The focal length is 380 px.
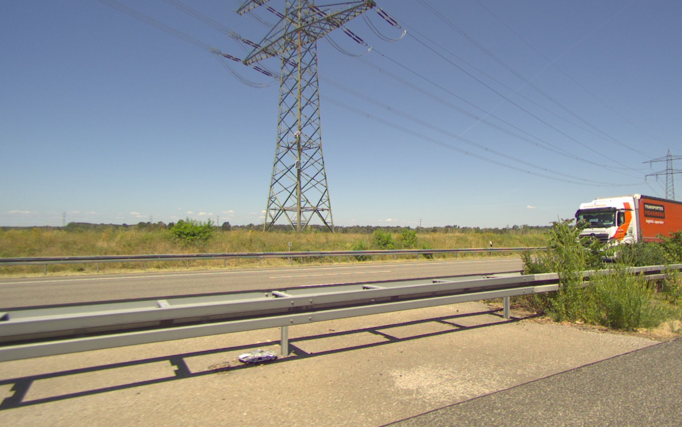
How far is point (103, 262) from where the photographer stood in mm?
20591

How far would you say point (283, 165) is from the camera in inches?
1891

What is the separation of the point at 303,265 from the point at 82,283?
9770mm

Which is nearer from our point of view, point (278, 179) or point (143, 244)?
point (143, 244)

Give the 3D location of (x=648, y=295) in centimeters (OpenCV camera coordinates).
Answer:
(558, 142, 672)

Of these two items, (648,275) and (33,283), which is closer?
(648,275)

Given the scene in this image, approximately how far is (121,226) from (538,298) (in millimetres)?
24557

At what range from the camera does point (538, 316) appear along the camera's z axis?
6251 mm

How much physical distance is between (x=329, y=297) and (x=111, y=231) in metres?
24.0

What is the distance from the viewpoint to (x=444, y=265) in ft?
60.4

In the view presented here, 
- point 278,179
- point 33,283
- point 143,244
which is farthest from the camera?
point 278,179

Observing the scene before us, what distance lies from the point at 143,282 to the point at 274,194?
3321 cm

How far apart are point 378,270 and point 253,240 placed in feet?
42.3

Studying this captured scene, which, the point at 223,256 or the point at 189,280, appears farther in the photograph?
the point at 223,256

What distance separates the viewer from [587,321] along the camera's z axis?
579cm

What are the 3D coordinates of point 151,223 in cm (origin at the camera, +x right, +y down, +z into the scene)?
(-1260, 67, 2581)

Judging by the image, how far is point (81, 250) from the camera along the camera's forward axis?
69.8ft

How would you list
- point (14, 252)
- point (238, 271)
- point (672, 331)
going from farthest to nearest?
1. point (14, 252)
2. point (238, 271)
3. point (672, 331)

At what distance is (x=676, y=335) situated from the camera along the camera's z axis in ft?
16.7

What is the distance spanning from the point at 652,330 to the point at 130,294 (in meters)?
10.5

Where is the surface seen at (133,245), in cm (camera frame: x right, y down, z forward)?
(-1204, 180, 2252)

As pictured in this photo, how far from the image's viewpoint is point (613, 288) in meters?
5.67

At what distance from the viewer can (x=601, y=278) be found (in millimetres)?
5794
